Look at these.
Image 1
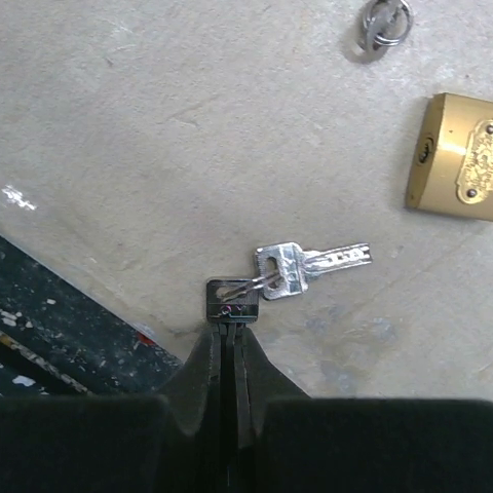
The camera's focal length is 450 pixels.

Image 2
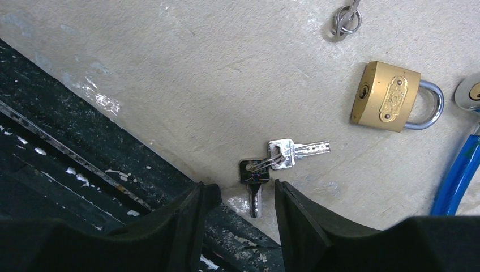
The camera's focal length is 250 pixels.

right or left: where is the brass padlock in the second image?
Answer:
Right
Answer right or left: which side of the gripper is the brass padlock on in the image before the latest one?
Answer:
Right
